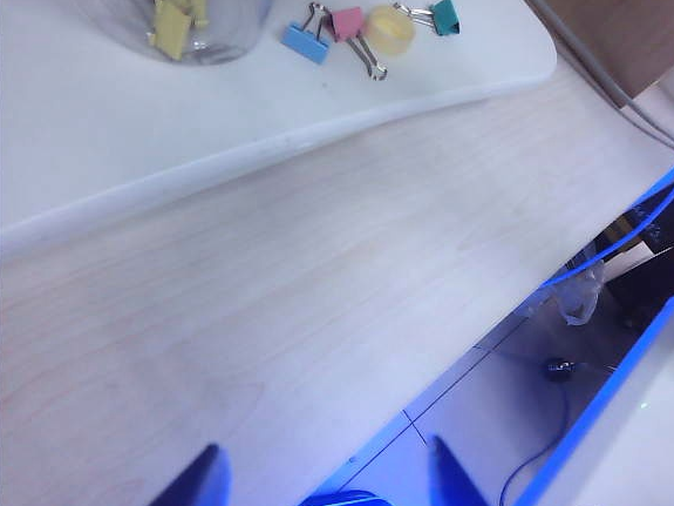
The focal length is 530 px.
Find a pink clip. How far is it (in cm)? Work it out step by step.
Position in the image: (347, 24)
Edge pixels: (345, 9), (350, 38)
Size in pixels = sqrt((350 - 345)^2 + (38 - 9)^2) = 29 px
True size ≈ 1.7 cm
Distance = focal length * true size / size in pixels = 530 * 1.7 / 29 = 31.1 cm
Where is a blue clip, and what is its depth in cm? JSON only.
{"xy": [305, 42], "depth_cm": 30.7}
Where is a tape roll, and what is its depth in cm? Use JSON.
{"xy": [390, 31], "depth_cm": 35.3}
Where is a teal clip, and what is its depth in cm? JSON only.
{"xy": [446, 14], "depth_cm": 38.5}
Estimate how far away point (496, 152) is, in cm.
45.4
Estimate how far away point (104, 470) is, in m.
0.23
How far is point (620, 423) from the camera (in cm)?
34.6
